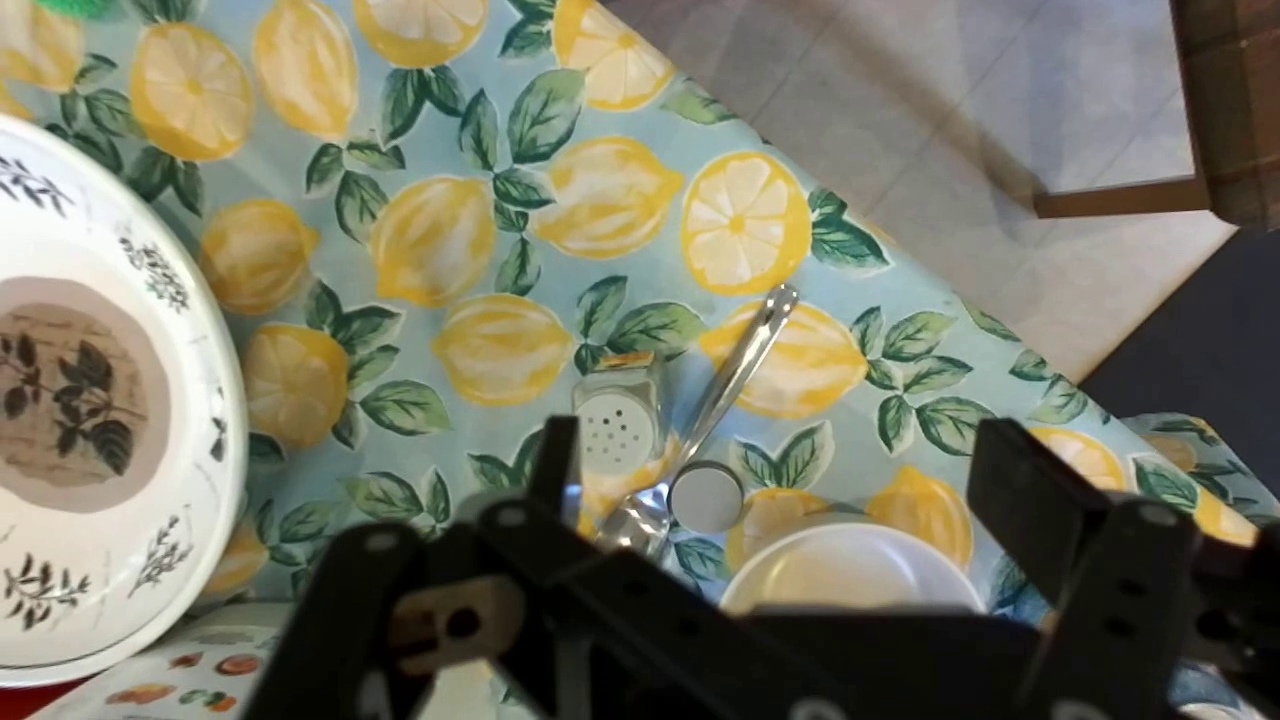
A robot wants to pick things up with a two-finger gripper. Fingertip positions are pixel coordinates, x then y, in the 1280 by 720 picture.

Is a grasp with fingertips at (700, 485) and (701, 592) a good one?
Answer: No

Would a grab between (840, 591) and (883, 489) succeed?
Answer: Yes

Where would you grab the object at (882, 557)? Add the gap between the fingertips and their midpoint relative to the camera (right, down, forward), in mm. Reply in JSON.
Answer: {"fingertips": [[837, 593], [838, 485]], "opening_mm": 63, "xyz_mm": [107, 98, 403]}

